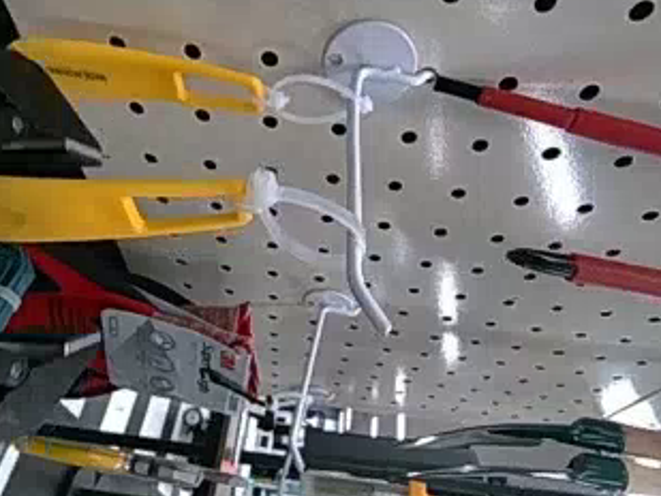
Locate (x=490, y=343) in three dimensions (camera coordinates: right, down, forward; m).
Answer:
(0.114, 0.068, 0.341)

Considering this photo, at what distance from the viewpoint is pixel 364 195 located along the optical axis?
0.22m

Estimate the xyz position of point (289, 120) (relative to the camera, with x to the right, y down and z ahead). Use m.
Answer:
(-0.017, -0.053, 0.190)

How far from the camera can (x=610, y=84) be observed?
170mm

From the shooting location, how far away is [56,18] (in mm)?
159

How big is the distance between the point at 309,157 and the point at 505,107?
8.2cm

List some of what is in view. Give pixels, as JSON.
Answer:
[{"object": "white hook", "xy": [356, 176]}]

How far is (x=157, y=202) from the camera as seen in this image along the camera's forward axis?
0.775 ft

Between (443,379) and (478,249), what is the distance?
0.659ft

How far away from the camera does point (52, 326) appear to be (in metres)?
0.25

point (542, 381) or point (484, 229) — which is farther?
point (542, 381)

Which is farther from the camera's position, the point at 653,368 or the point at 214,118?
the point at 653,368

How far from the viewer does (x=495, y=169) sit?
20.6cm

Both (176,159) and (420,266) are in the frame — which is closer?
(176,159)

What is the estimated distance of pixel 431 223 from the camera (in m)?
0.24

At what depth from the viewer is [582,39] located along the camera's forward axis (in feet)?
0.52

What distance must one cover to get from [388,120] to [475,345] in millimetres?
216

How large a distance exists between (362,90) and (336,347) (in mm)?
240
